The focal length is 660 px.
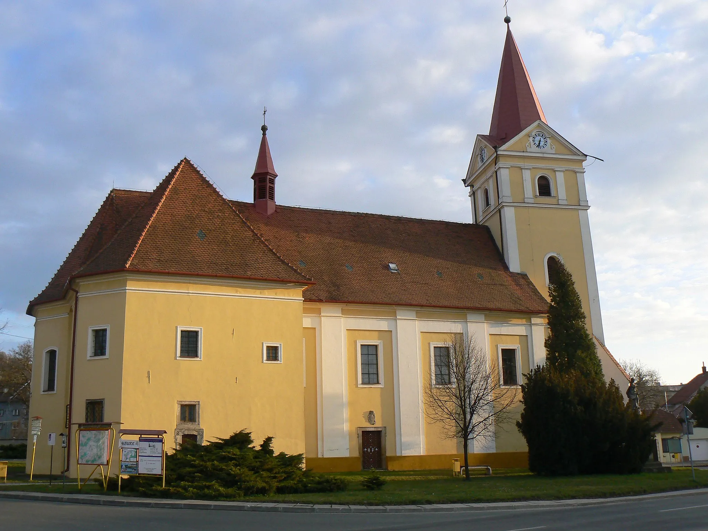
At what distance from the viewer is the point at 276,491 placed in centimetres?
1862

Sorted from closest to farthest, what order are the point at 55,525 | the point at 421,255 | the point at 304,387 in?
the point at 55,525 → the point at 304,387 → the point at 421,255

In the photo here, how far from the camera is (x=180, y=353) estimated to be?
23812mm

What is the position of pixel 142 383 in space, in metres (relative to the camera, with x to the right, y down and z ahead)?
(-7.28, 4.07, 22.88)

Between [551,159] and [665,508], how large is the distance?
24951mm

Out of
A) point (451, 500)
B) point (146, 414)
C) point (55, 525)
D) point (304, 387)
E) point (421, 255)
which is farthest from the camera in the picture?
point (421, 255)

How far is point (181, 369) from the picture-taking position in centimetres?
2359

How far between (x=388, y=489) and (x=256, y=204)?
17695 mm

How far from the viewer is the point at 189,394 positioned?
23.5m

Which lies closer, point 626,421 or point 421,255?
point 626,421

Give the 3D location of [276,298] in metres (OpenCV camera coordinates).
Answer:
(-3.01, 1.29, 25.92)

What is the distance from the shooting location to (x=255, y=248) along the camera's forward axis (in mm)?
26547

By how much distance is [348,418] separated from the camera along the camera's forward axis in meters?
28.6

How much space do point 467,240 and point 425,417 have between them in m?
11.3

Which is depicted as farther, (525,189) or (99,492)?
(525,189)

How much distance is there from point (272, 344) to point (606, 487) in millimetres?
12549

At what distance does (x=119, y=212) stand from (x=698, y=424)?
56.7 metres

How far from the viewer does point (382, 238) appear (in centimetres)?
3469

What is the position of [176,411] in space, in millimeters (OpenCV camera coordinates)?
(-6192, 5082, 23172)

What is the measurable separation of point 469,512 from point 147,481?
28.4 feet

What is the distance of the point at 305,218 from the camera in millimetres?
34000

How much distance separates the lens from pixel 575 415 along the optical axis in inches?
1005
